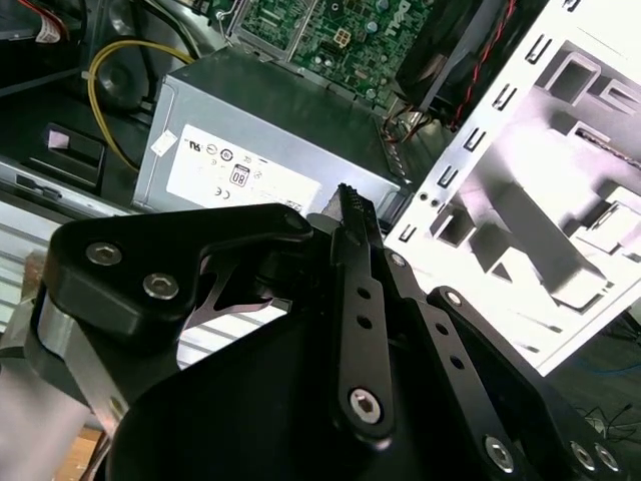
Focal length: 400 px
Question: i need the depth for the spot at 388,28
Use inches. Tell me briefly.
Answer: The spot at 388,28 is at a depth of 11.9 inches.

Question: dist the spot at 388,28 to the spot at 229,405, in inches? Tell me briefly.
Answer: The real-world distance between the spot at 388,28 and the spot at 229,405 is approximately 12.2 inches.

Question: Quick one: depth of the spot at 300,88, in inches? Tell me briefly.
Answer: The spot at 300,88 sits 11.8 inches from the camera.

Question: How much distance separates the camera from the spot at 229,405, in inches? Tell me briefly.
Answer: The camera sees the spot at 229,405 at a depth of 2.5 inches.

